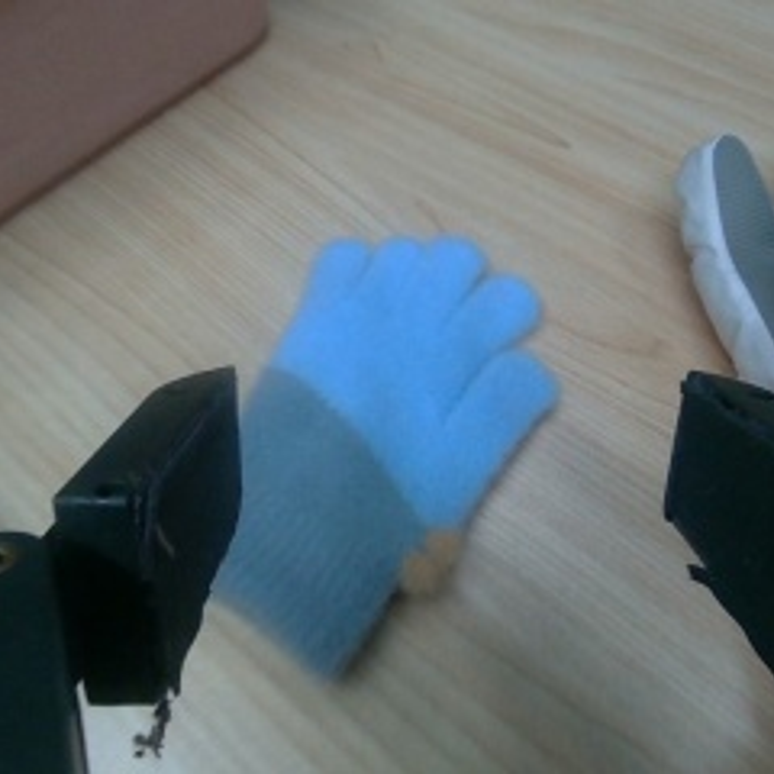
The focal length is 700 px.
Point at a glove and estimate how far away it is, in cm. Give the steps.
Location: (404, 395)
Edges: (266, 375), (472, 508)
Span in pixels = sqrt((472 - 266)^2 + (508 - 375)^2) = 245 px
Real span: about 6.9 cm
Depth = focal length * real span / span in pixels = 700 * 6.9 / 245 = 19.7 cm
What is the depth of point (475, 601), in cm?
17.6
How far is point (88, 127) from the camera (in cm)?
25.8
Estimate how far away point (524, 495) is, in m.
0.190
